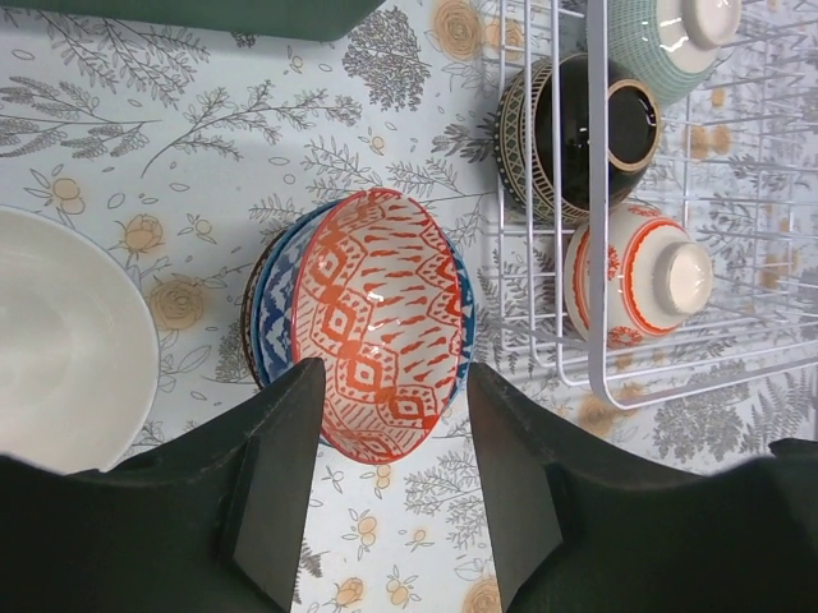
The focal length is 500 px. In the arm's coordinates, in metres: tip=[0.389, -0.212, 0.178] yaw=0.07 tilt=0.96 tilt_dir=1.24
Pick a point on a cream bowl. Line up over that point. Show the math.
Cream bowl: at (78, 332)
Where the gripper would land: (264, 336)
Gap right in the picture ≈ -0.090 m
Gap up in the picture ≈ 0.005 m
Picture right, in the arm's axes = (cos(yaw), sin(yaw)) = (cos(0.07), sin(0.07)) = (0.998, 0.070)
Picture up, in the arm's axes = (-sin(yaw), cos(yaw)) = (-0.070, 0.998)
Move = gap right · picture right + gap up · picture up = -0.090 · (0.998, 0.070) + 0.005 · (-0.070, 0.998) = (-0.090, -0.001) m
Target = tip + move = (0.389, -0.212) + (-0.090, -0.001) = (0.299, -0.213) m
Length of the move = √((-0.090)² + (-0.001)²) = 0.090 m
Lined up before the move (within 0.02 m)? 0.090 ≥ 0.02, so no
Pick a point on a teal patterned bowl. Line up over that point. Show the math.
Teal patterned bowl: at (669, 41)
Where the gripper would land: (264, 336)
Gap right in the picture ≈ 0.240 m
Gap up in the picture ≈ 0.190 m
Picture right, in the arm's axes = (cos(yaw), sin(yaw)) = (cos(0.07), sin(0.07)) = (0.998, 0.070)
Picture up, in the arm's axes = (-sin(yaw), cos(yaw)) = (-0.070, 0.998)
Move = gap right · picture right + gap up · picture up = 0.240 · (0.998, 0.070) + 0.190 · (-0.070, 0.998) = (0.226, 0.206) m
Target = tip + move = (0.389, -0.212) + (0.226, 0.206) = (0.615, -0.006) m
Length of the move = √(0.226² + 0.206²) = 0.306 m
Lined up before the move (within 0.02 m)? 0.306 ≥ 0.02, so no
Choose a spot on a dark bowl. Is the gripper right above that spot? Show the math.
Dark bowl: at (634, 128)
Where the gripper would land: (264, 336)
Gap right in the picture ≈ 0.196 m
Gap up in the picture ≈ 0.124 m
Picture right, in the arm's axes = (cos(yaw), sin(yaw)) = (cos(0.07), sin(0.07)) = (0.998, 0.070)
Picture up, in the arm's axes = (-sin(yaw), cos(yaw)) = (-0.070, 0.998)
Move = gap right · picture right + gap up · picture up = 0.196 · (0.998, 0.070) + 0.124 · (-0.070, 0.998) = (0.187, 0.137) m
Target = tip + move = (0.389, -0.212) + (0.187, 0.137) = (0.576, -0.075) m
Length of the move = √(0.187² + 0.137²) = 0.232 m
Lined up (within 0.02 m)? 0.232 ≥ 0.02, so no
